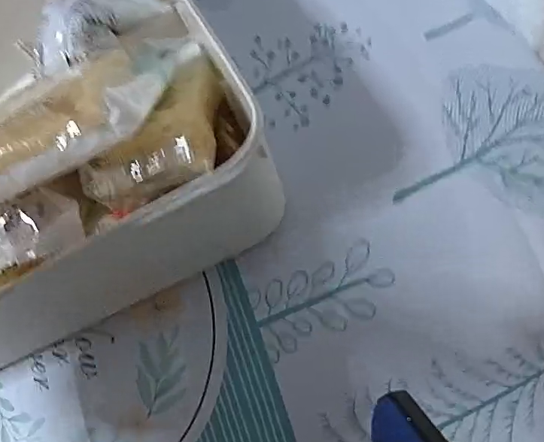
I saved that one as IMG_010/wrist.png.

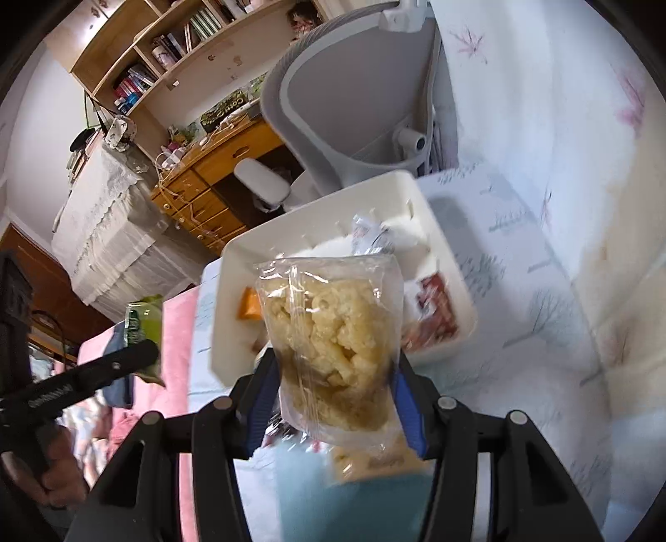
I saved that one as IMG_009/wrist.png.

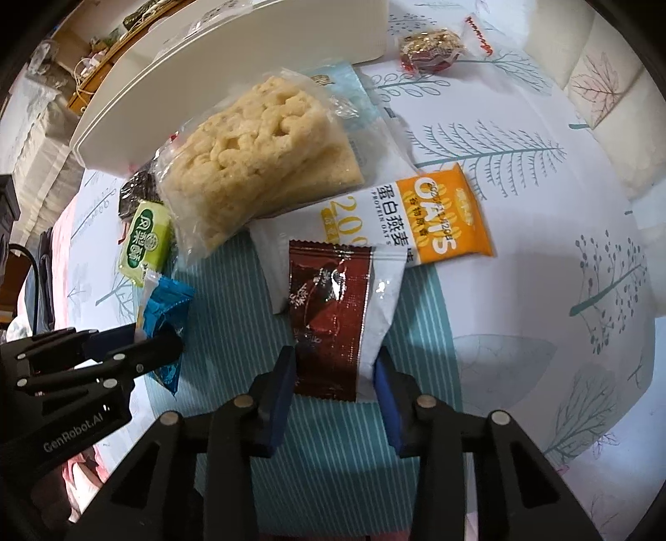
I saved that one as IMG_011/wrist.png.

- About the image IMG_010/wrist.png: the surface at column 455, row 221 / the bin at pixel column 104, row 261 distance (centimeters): 16.6
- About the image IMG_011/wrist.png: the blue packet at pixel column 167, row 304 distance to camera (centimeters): 13.0
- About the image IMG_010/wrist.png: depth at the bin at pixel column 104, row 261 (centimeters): 17.1
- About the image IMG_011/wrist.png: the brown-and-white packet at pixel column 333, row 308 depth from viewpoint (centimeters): 11.0
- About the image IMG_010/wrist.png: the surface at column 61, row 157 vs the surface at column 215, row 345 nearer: surface at column 61, row 157
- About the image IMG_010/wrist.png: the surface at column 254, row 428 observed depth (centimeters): 20.5
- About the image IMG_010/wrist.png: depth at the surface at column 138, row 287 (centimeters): 21.4
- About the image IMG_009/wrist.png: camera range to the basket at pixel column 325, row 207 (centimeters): 37.1
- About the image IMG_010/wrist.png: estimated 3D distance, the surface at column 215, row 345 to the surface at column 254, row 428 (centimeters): 4.6
